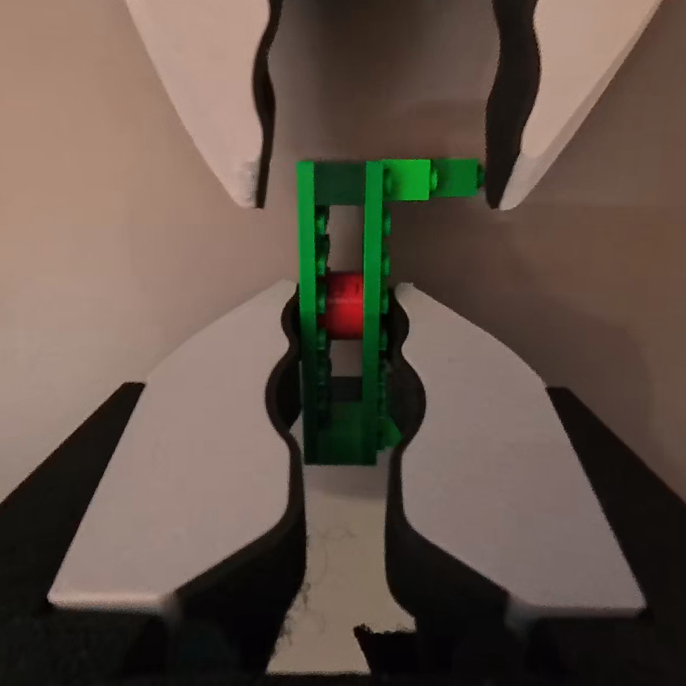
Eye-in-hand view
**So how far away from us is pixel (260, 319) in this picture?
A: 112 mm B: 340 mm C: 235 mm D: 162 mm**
A

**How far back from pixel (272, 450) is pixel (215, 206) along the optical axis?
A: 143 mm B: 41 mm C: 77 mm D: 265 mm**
C

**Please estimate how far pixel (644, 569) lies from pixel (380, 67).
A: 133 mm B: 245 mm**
A

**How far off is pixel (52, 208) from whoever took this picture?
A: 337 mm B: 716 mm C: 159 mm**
C

